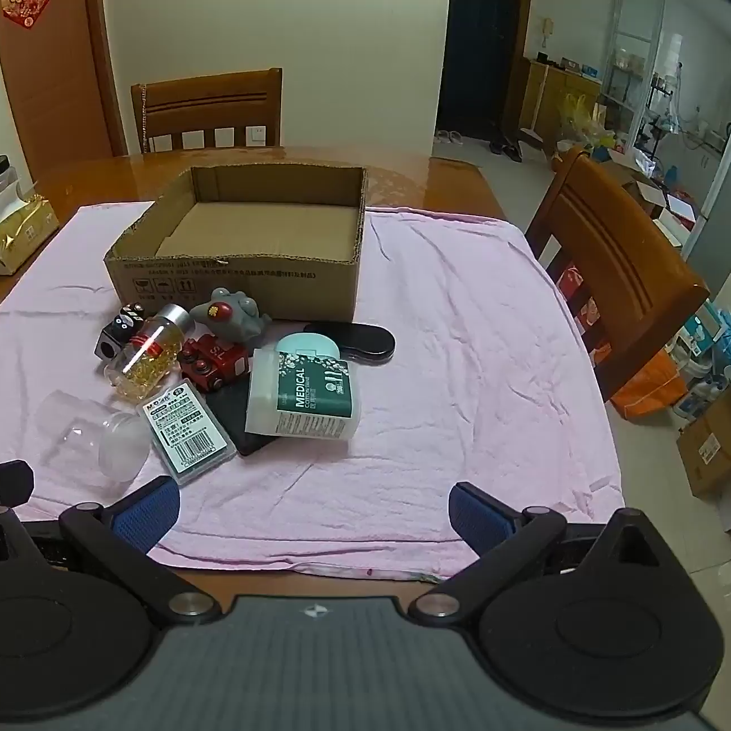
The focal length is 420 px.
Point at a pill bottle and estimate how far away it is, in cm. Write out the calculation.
Location: (299, 394)
Edge pixels: (250, 390), (358, 400)
Apparent size = sqrt((358 - 250)**2 + (400 - 390)**2) = 108 px
Physical size ~ 8.0 cm
Depth = focal length * physical size / apparent size = 420 * 8.0 / 108 = 31.1 cm
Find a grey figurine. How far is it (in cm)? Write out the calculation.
Location: (231, 315)
Edge pixels: (211, 299), (260, 336)
Apparent size = sqrt((260 - 211)**2 + (336 - 299)**2) = 61 px
Physical size ~ 5.2 cm
Depth = focal length * physical size / apparent size = 420 * 5.2 / 61 = 35.8 cm
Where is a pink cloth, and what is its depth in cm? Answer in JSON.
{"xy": [487, 392], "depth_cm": 35.9}
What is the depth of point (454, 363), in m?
0.38
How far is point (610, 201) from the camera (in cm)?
45.5
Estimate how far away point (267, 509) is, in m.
0.30
